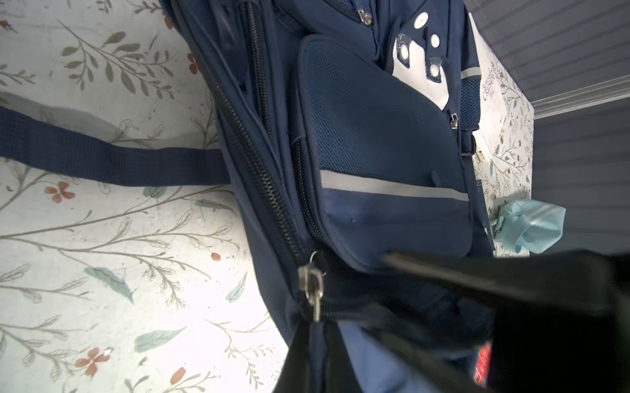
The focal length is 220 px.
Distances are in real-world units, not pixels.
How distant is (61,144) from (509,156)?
0.742 metres

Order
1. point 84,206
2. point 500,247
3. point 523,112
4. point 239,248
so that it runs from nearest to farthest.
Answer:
point 84,206
point 239,248
point 500,247
point 523,112

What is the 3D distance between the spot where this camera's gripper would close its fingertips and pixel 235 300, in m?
0.121

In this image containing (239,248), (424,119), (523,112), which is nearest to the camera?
(239,248)

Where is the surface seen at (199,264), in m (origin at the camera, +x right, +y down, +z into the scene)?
(-0.092, 0.051, 0.175)

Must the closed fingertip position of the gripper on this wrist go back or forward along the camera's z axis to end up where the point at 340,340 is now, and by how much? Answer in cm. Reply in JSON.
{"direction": "back", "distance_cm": 2.2}

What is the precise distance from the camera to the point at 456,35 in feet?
0.930

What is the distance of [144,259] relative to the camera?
0.157m

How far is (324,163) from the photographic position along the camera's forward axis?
0.393ft

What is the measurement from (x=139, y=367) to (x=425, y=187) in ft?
0.814

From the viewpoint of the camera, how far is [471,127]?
31.2 cm

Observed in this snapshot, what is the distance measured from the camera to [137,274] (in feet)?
0.508

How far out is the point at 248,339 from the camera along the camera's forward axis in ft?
0.637

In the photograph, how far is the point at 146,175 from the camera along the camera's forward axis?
157 millimetres

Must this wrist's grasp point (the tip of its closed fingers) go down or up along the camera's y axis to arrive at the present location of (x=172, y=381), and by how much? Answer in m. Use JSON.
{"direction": "down", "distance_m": 0.078}

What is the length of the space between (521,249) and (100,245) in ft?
2.170

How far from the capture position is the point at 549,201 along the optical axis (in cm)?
62.3

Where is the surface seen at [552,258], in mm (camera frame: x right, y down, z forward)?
(94, 23, 88)

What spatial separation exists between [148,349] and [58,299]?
0.062 m

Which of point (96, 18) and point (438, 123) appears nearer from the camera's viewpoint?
point (96, 18)

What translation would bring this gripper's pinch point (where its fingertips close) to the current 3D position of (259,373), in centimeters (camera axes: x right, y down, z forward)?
(-5.0, 9.9, 10.5)

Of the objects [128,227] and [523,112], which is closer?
[128,227]

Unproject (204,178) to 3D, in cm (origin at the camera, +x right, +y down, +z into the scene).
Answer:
(-8.9, -1.3, 17.7)

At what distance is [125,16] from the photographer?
0.509ft

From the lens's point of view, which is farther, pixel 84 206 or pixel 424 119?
pixel 424 119

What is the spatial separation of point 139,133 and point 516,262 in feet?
0.754

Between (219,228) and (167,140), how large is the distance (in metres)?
0.074
